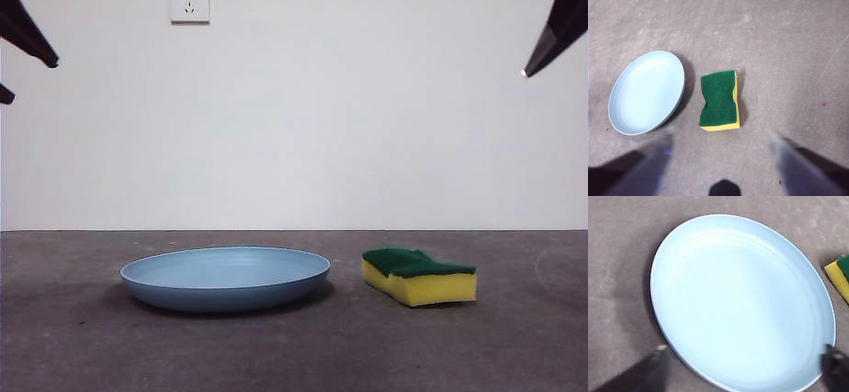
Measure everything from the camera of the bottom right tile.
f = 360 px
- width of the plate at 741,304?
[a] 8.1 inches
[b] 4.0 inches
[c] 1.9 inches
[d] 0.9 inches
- a
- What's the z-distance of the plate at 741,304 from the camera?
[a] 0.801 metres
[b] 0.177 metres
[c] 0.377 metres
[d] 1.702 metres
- c
